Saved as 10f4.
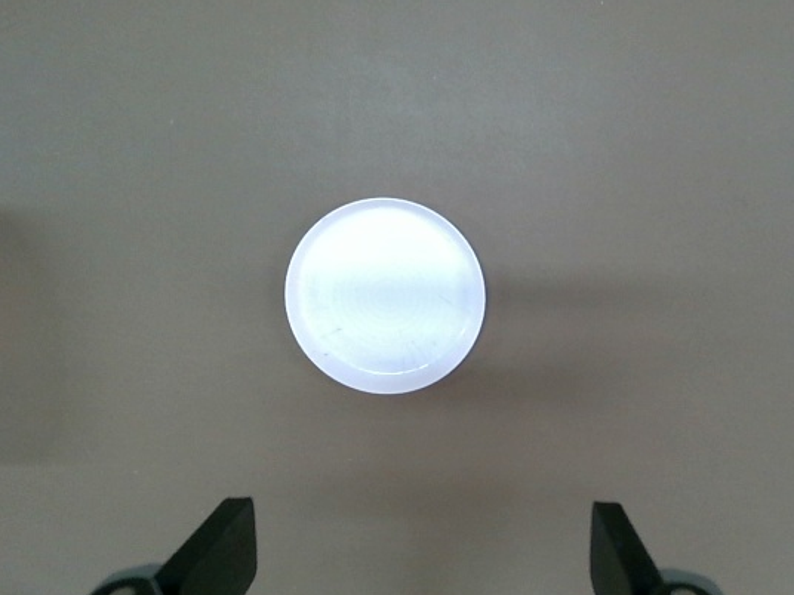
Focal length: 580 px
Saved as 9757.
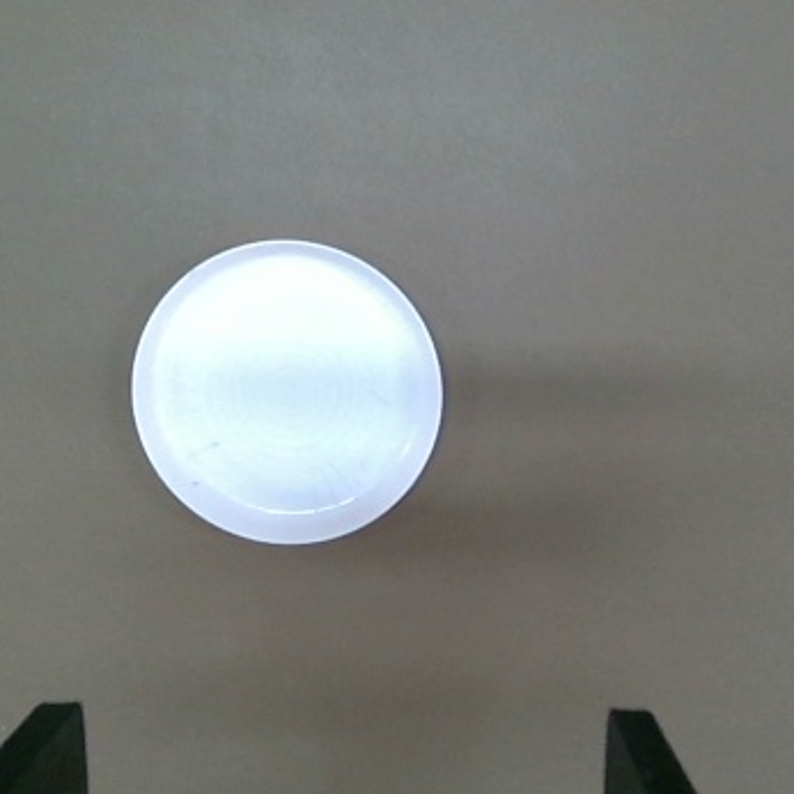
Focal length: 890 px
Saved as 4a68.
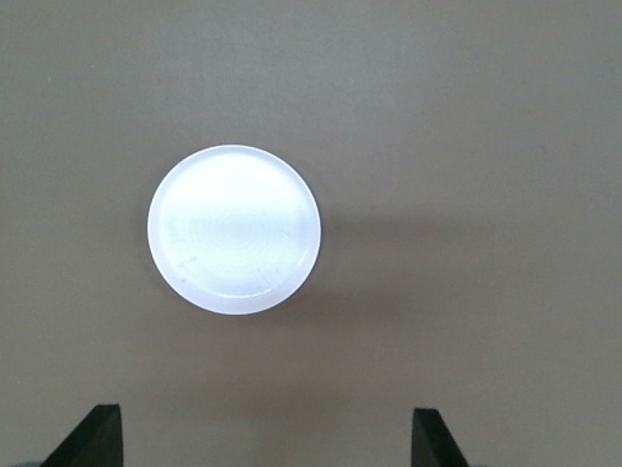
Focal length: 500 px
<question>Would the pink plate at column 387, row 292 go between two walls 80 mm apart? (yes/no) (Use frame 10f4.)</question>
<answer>No.</answer>
